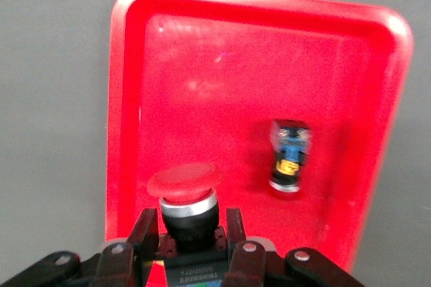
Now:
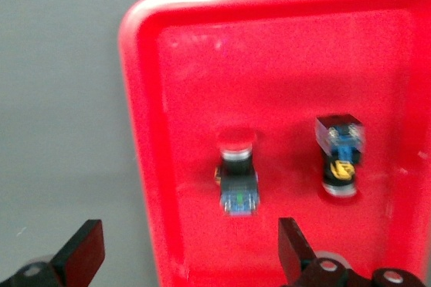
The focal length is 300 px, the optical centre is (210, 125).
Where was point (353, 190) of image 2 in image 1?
[295, 189]
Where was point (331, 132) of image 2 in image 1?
[283, 132]
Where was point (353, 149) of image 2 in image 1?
[299, 150]
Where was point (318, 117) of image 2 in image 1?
[275, 120]
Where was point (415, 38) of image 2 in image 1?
[367, 64]
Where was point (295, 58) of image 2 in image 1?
[265, 62]
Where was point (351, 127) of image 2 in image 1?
[300, 131]
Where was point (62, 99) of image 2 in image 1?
[46, 60]
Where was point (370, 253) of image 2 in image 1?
hidden
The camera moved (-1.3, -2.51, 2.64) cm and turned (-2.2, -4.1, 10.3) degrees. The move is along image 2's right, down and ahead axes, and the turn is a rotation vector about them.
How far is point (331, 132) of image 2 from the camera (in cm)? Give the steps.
Match in image 1: (283, 132)
Lens distortion: small
With the camera's turn undone = (283, 132) rotated by (2.2, 4.1, -10.3) degrees = (305, 105)
Disparity in y = 105 - 132 = -27 px
Pixels from centre = 105 - 125 = -20 px
Depth = (focal length × move down - pixels from centre × move ahead) / disparity = (300 × (-2.51) - (-20) × 2.64) / (-27) = (-753 - (-52.8)) / (-27) = -700.2 / (-27) = 25.9 cm
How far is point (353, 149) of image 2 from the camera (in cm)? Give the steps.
Match in image 1: (299, 150)
Lens distortion: small
With the camera's turn undone = (299, 150) rotated by (2.2, 4.1, -10.3) degrees = (325, 120)
Disparity in y = 120 - 149 = -29 px
Pixels from centre = 120 - 125 = -5 px
Depth = (focal length × move down - pixels from centre × move ahead) / disparity = (300 × (-2.51) - (-5) × 2.64) / (-29) = (-753 - (-13.2)) / (-29) = -739.8 / (-29) = 25.5 cm
